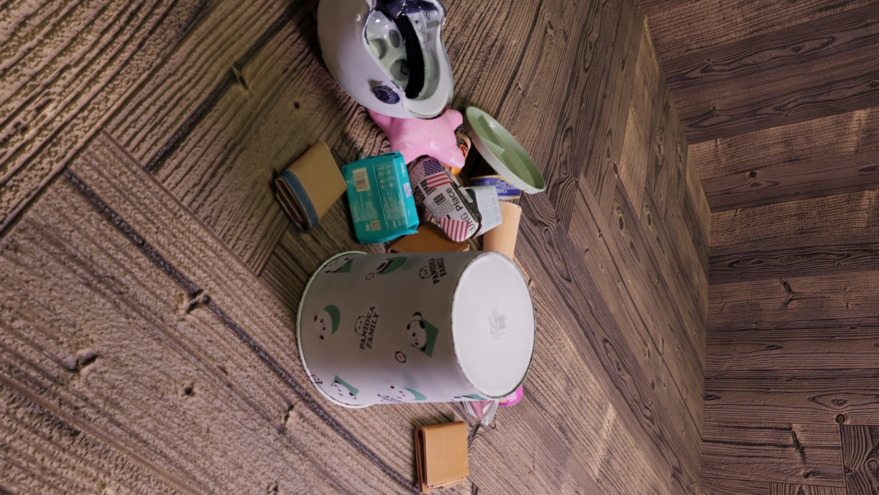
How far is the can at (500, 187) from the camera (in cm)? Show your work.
Opposite edges: (475, 177), (518, 198)
Physical span ≈ 10.0 cm
Span in the image = √((518 - 475)² + (198 - 177)²) = 48 px
Focal length ≈ 630 px
Distance from the camera = focal length · physical span / span in the image = 630 · 10.0 / 48 = 131.2 cm
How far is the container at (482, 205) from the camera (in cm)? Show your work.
Opposite edges: (438, 219), (502, 219)
Physical span ≈ 12.0 cm
Span in the image = 502 - 438 = 64 px
Distance from the camera = focal length · physical span / span in the image = 630 · 12.0 / 64 = 118.1 cm
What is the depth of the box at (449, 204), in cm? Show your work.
Opposite edges: (409, 164), (476, 235)
Physical span ≈ 16.7 cm
Span in the image = √((476 - 409)² + (235 - 164)²) = 98 px
Distance from the camera = focal length · physical span / span in the image = 630 · 16.7 / 98 = 107.4 cm
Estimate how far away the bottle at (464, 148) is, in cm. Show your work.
Opposite edges: (466, 135), (450, 172)
Physical span ≈ 7.6 cm
Span in the image = √((466 - 450)² + (172 - 135)²) = 40 px
Distance from the camera = focal length · physical span / span in the image = 630 · 7.6 / 40 = 119.7 cm
